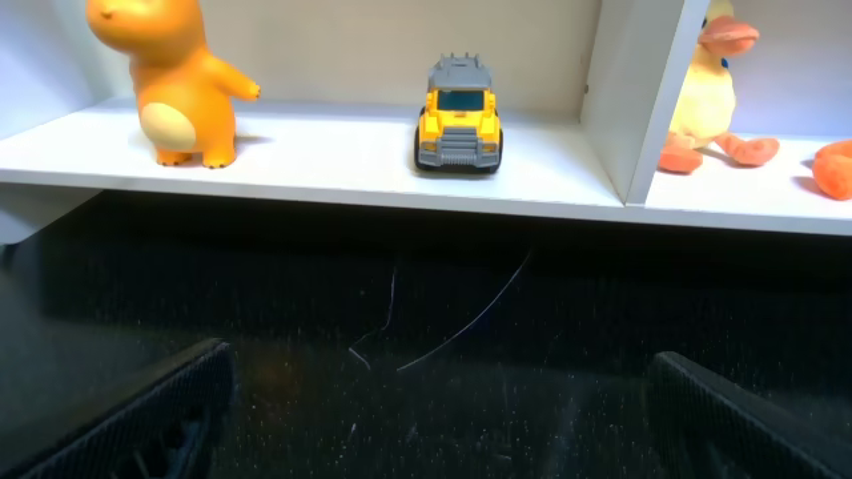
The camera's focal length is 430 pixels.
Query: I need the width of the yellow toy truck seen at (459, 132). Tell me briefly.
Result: It's about 2.1 inches across.
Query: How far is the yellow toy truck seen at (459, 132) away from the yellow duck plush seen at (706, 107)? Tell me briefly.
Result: About 7.6 inches apart.
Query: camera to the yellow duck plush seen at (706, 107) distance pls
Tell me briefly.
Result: Estimated at 12.6 inches.
